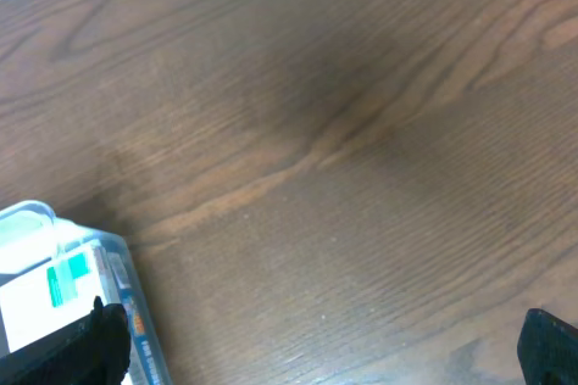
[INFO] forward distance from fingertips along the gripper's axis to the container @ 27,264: 20 centimeters
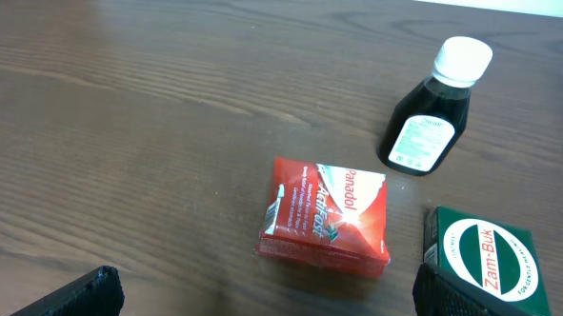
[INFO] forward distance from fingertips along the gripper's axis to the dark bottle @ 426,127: 15 centimeters
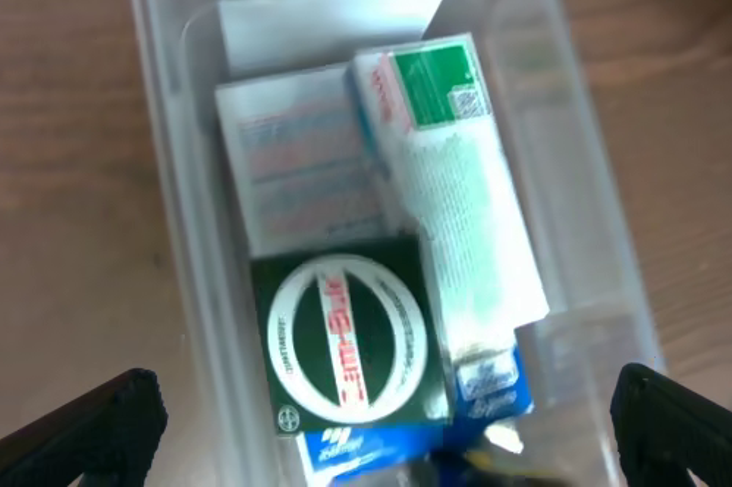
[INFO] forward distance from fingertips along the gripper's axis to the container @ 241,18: 13 centimeters
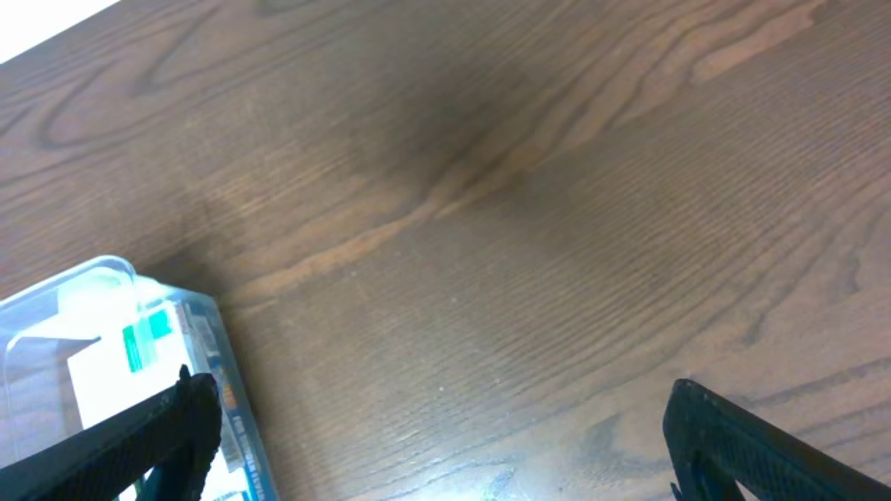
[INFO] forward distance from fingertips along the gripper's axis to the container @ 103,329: 19 centimeters
